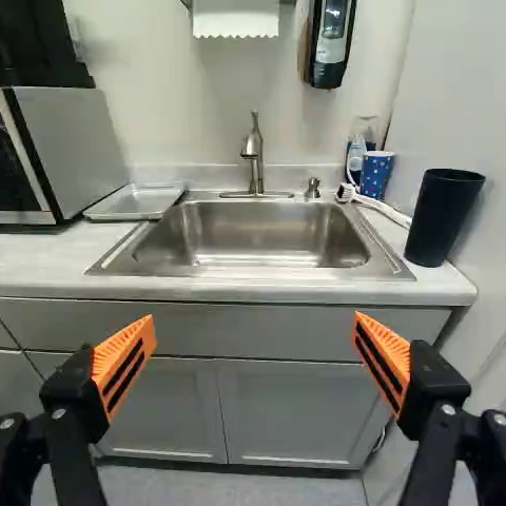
Figure out the length of the black cup located at (443, 216). A rough figure will do. Use a full sentence.
Physically, the black cup located at (443, 216) is about 18 cm in length.
teleop here, will the blue dotted cup located at (375, 175) fit between the pads at 11 cm open?
Yep.
Which has the larger distance to the camera, the shallow metal tray or the microwave? Use a full sentence.
Between the shallow metal tray and the microwave, the one lying at greater depth is the shallow metal tray.
Work out whether the blue dotted cup located at (375, 175) or the sink is the more distant one. Use a full sentence.
Seen from the camera, of the blue dotted cup located at (375, 175) and the sink the further one is the sink.
